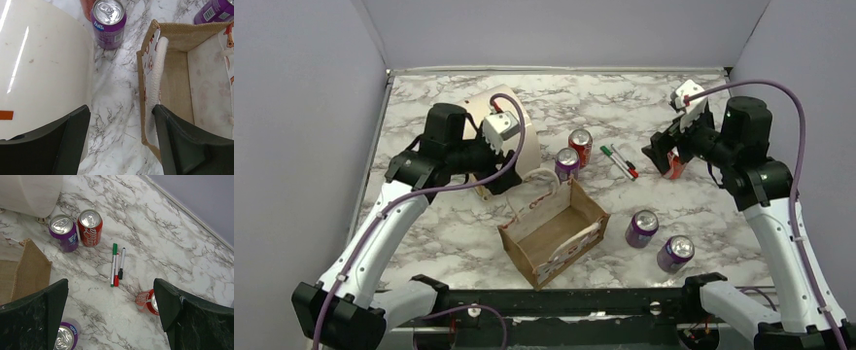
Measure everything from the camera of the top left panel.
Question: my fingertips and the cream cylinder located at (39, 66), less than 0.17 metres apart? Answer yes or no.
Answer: yes

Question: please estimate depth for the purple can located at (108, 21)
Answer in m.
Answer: 0.270

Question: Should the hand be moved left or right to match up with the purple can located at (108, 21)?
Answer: left

